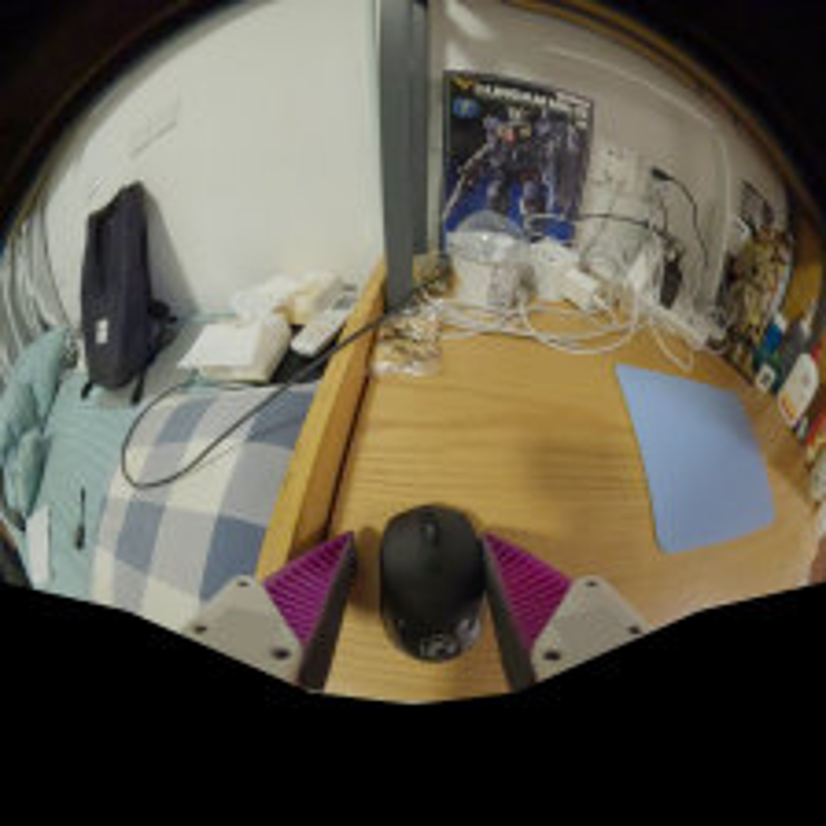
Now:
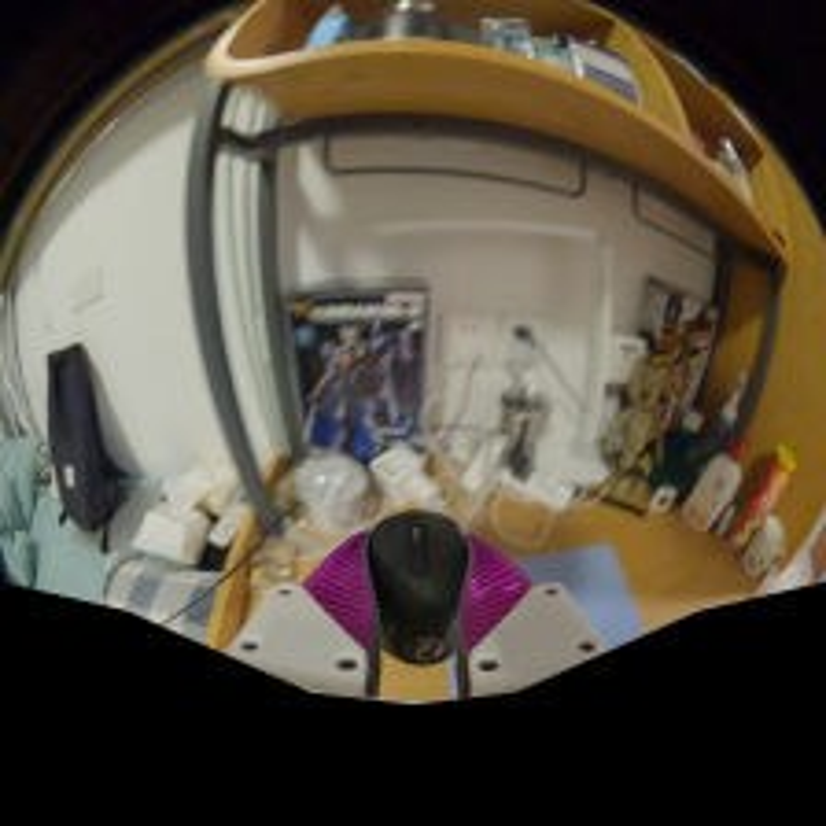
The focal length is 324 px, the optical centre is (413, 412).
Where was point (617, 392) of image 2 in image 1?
[727, 266]
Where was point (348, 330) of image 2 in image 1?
[514, 110]
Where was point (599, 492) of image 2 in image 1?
[720, 347]
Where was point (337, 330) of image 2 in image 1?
[504, 107]
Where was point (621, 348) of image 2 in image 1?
[734, 224]
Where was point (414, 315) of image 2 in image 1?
[581, 116]
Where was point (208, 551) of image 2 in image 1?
[286, 361]
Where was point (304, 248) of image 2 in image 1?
[452, 55]
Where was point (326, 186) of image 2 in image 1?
[476, 20]
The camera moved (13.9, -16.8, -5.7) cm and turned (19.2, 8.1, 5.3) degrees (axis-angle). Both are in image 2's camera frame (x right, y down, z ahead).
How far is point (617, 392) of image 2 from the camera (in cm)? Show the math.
Match in image 1: (727, 266)
Lens distortion: too large to triangulate
Estimated depth ≈ 58.5 cm
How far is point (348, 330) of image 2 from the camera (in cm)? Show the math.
Match in image 1: (514, 110)
Lens distortion: too large to triangulate
Estimated depth ≈ 41.9 cm
